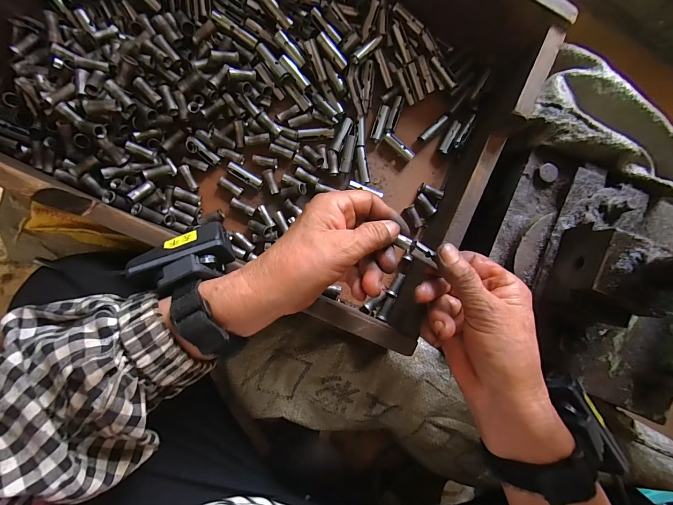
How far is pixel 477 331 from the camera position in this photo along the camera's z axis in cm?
22.1

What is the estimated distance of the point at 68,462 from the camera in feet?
0.634

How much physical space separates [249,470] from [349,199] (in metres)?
0.314

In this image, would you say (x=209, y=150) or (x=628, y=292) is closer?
(x=628, y=292)

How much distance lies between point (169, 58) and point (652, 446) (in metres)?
0.602

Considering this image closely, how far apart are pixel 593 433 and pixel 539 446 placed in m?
0.051

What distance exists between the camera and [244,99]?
0.307 m

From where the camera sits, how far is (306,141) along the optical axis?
12.76 inches

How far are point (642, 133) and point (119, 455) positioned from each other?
0.541 meters

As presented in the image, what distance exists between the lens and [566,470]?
0.665ft

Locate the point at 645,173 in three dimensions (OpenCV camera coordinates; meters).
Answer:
(0.295, -0.075, 0.301)

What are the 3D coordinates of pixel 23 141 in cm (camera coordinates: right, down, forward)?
(-28.2, -10.0, 28.5)

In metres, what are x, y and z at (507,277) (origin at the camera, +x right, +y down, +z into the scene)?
(0.132, 0.020, 0.244)

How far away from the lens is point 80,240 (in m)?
0.342

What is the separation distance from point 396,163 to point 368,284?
6.52 inches

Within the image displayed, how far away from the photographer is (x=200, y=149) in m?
0.308

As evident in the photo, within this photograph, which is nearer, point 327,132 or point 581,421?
point 581,421

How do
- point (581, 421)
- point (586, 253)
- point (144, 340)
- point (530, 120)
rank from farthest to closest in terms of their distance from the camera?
point (530, 120), point (586, 253), point (581, 421), point (144, 340)

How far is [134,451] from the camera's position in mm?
236

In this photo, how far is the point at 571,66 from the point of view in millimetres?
325

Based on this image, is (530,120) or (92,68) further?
(530,120)

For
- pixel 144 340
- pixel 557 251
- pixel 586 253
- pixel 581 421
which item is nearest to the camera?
pixel 144 340

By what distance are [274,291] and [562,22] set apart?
33.5 cm
